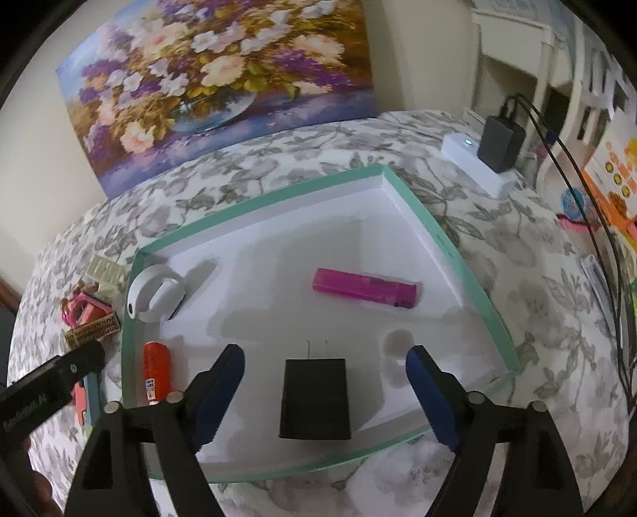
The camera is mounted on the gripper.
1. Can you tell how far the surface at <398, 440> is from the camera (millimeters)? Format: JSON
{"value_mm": 131}
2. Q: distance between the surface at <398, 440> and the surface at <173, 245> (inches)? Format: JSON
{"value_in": 10.8}
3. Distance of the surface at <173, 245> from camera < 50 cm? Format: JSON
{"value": true}
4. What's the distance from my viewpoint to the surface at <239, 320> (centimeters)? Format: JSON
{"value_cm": 19.0}
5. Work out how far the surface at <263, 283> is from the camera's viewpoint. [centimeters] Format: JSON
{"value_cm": 20.5}
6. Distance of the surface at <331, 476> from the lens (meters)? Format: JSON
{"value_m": 0.125}
